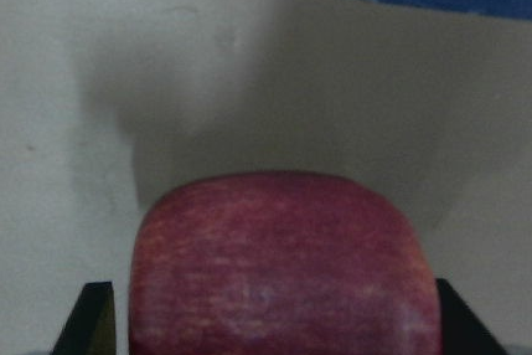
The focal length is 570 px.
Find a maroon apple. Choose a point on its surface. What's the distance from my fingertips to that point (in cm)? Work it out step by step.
Where the fingertips would meet: pixel (262, 300), depth ≈ 16.0 cm
Maroon apple: pixel (279, 281), depth ≈ 11.3 cm
Ahead = object depth − fingertip depth = 11.3 − 16.0 = -4.7 cm
Right of the fingertips ≈ 0.0 cm
Down from the fingertips ≈ -2.1 cm
Total distance = √(ahead² + right² + down²) = √((-4.7)² + 0.0² + (-2.1)²) = 5.1 cm
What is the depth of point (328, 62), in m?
0.157
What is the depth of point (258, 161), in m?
0.167
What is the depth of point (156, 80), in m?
0.158
